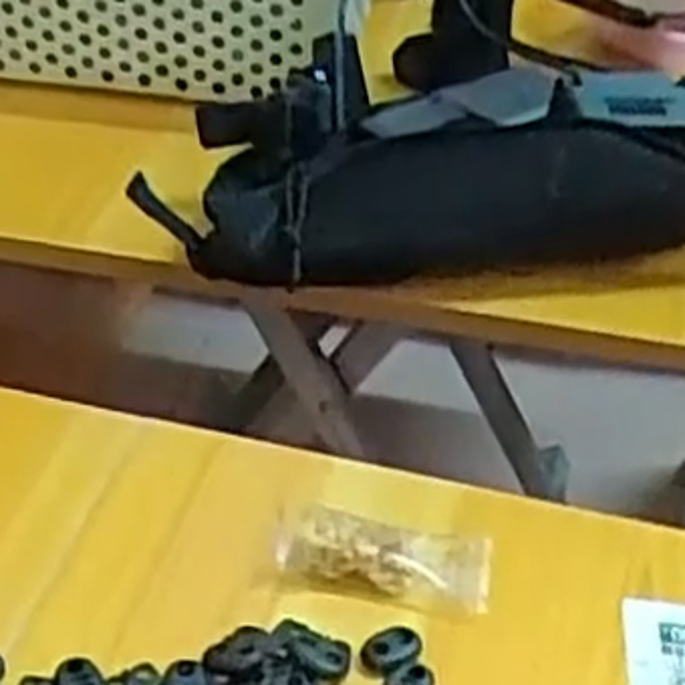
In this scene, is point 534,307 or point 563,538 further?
point 534,307

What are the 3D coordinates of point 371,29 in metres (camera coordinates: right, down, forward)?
(0.020, -0.215, 0.937)

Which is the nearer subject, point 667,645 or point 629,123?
point 667,645

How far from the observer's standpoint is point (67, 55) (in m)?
0.803

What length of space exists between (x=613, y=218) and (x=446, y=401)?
0.713m

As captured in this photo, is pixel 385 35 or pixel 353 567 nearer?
pixel 353 567

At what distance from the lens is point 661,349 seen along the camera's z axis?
0.641m

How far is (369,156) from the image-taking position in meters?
0.638

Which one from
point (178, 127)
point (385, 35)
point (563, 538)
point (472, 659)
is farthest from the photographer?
point (385, 35)

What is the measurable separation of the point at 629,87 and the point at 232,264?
21.1 cm

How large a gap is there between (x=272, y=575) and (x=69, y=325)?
906mm

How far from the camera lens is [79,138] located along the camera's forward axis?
810 millimetres

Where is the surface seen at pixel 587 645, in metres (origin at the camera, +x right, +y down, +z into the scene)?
(0.086, 0.106, 0.471)

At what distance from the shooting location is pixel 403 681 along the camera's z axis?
445 mm

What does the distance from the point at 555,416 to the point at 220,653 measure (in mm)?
831

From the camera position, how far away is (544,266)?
67.4 cm

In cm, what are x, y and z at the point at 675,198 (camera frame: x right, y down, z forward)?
(16.3, -7.0, 67.2)

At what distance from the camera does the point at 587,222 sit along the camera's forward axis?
66.8 cm

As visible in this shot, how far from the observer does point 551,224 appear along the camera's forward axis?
26.13 inches

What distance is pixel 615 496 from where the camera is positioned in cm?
131.8

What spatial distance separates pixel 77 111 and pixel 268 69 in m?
0.119

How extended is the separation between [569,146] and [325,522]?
0.799ft

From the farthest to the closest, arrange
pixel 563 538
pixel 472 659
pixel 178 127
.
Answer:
pixel 178 127 → pixel 563 538 → pixel 472 659
